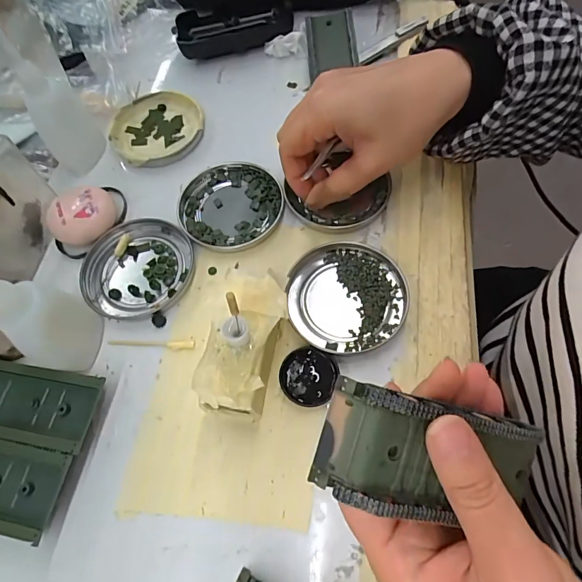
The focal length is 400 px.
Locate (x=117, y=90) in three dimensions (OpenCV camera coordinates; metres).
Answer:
(-0.150, -0.174, 0.343)

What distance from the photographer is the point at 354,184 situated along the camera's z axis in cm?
27.1

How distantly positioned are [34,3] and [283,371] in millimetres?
434

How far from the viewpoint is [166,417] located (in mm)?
242

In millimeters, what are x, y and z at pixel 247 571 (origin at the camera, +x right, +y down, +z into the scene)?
(-22, 145, 205)

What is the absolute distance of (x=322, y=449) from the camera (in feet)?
0.51

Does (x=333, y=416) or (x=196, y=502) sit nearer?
(x=333, y=416)

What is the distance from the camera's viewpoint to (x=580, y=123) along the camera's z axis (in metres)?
0.28

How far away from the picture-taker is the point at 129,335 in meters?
0.27

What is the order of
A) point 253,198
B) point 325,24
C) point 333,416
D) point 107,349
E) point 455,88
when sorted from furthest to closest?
point 325,24, point 253,198, point 107,349, point 455,88, point 333,416

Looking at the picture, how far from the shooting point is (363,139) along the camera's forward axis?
0.822 feet

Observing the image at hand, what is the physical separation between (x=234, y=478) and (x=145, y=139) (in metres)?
0.28

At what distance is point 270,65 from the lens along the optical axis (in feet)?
1.24

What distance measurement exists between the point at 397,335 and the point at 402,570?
132 millimetres

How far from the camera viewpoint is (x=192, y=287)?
0.28m

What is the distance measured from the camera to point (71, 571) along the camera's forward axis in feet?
0.70

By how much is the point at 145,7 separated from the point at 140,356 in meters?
0.38

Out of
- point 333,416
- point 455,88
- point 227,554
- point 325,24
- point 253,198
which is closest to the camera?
point 333,416

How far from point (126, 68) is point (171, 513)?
0.38 metres

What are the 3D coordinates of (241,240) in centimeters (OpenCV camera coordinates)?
(-3.7, -3.7, 29.3)

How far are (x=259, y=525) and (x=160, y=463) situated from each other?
6.7cm

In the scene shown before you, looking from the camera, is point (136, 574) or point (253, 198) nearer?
point (136, 574)

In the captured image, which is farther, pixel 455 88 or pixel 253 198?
pixel 253 198
